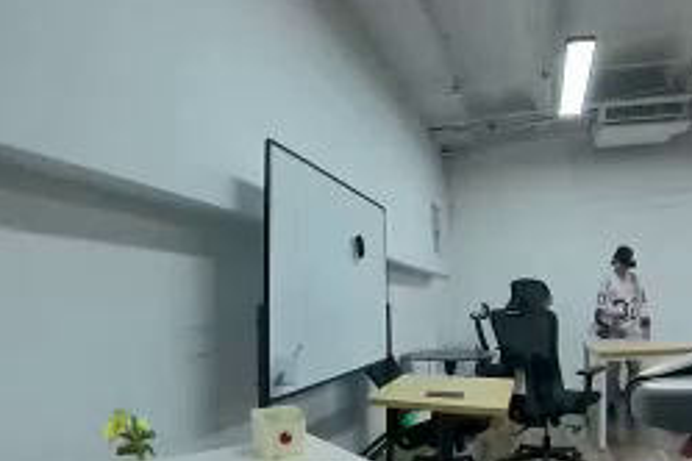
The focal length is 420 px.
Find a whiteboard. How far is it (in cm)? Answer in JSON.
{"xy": [326, 270], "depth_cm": 176.1}
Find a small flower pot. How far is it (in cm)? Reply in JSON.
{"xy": [129, 437], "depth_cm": 77.1}
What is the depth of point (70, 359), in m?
0.992
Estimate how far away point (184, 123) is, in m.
1.256
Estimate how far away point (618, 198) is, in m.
4.526
